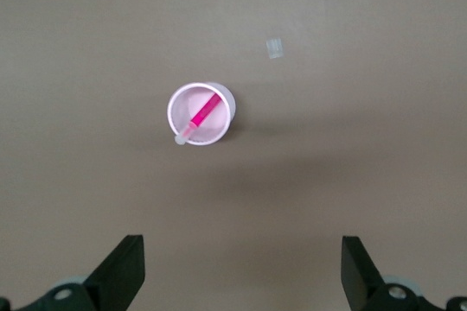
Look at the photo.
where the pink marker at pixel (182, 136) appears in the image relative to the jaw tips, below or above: Above.
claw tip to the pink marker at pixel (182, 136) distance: 342 millimeters.
